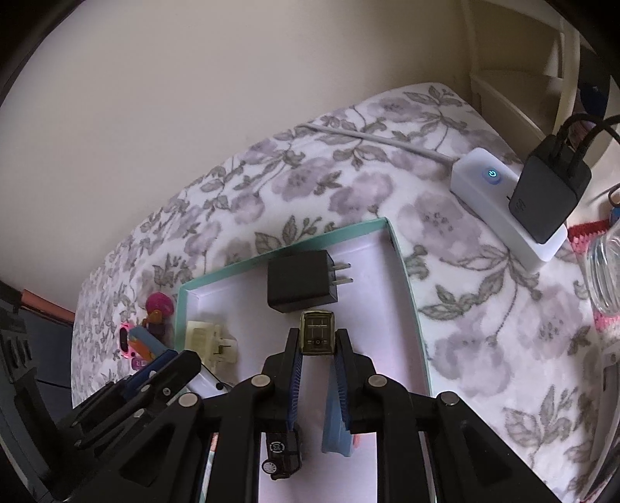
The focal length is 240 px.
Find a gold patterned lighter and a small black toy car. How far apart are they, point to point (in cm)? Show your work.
Gold patterned lighter: at (317, 332), depth ~ 11.9 cm
Small black toy car: at (282, 454), depth ~ 13.6 cm
Offset in the image plane ~ 10.5 cm
Depth offset = 13.6 - 11.9 = 1.7 cm
Straight-line distance = sqrt(offset in the image plane**2 + depth offset**2) = sqrt(10.5**2 + 1.7**2) = 10.6 cm
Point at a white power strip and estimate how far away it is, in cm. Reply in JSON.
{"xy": [500, 200], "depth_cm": 14.0}
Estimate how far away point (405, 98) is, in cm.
25.4
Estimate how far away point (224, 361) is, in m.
0.217
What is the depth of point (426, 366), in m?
0.127
